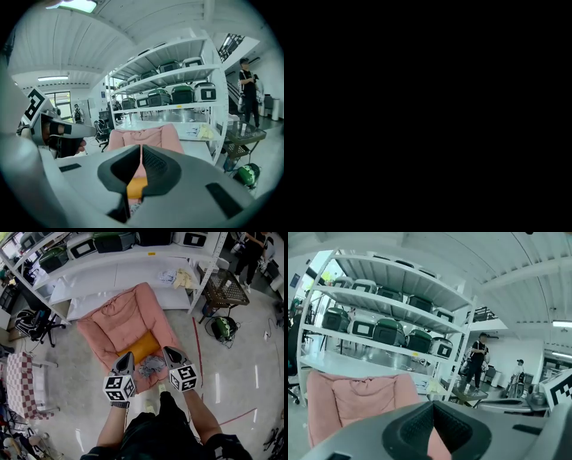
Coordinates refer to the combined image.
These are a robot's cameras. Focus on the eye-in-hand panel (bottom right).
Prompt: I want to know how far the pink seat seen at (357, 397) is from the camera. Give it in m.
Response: 0.345 meters

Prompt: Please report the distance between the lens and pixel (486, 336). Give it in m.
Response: 2.076 meters

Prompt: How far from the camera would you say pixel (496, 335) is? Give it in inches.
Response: 147.8 inches

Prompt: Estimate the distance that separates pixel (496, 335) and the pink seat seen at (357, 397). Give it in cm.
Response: 499.0 centimeters

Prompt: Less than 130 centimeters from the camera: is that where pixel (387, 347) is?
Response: yes

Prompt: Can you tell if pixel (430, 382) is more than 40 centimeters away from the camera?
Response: yes

